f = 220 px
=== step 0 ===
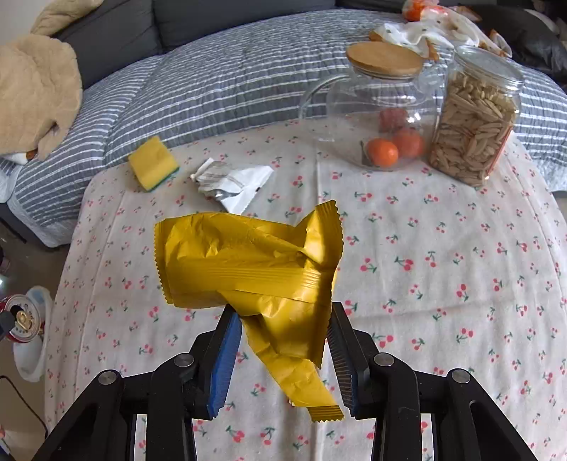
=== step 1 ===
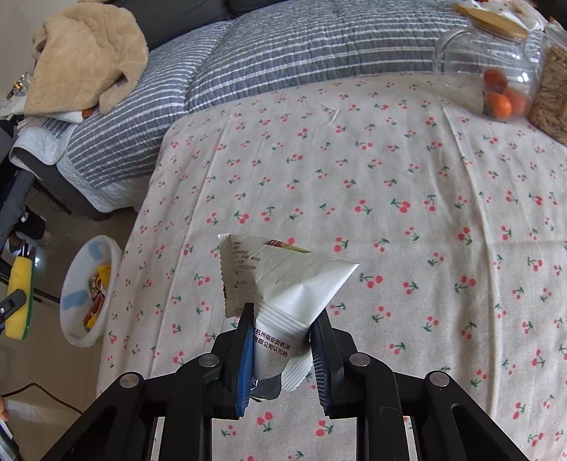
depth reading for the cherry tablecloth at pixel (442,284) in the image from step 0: 0.208 metres
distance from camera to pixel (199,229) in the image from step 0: 0.130 metres
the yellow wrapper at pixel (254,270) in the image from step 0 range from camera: 0.111 metres
